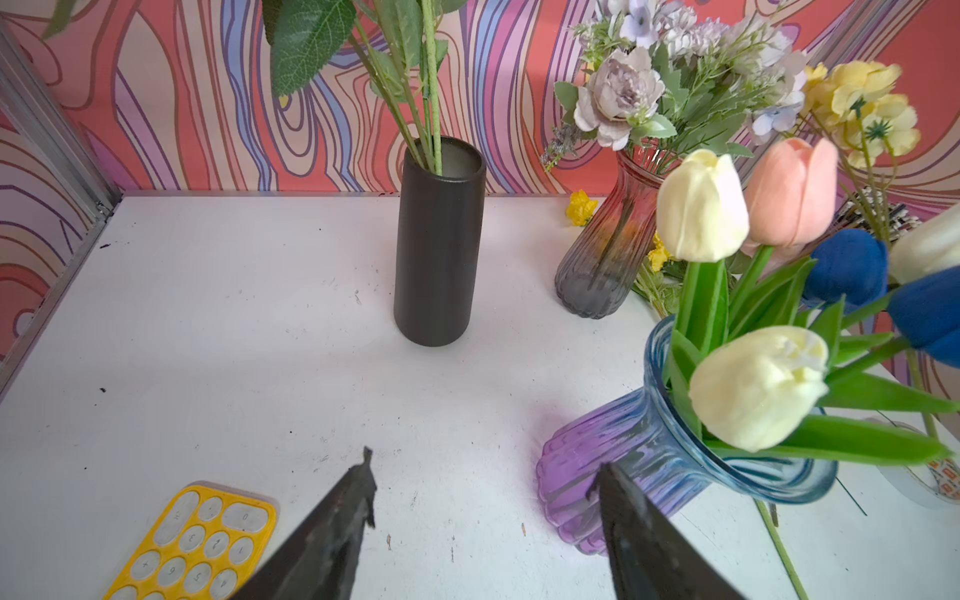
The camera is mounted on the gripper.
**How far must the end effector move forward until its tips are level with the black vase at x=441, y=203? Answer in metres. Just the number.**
0.215

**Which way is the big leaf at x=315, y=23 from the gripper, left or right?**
left

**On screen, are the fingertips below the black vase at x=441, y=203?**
yes

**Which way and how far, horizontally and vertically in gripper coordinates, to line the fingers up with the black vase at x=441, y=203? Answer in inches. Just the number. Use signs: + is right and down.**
[-1.3, -1.0]

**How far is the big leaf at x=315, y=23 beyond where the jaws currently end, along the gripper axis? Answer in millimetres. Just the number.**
134

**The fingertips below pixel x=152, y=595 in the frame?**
no

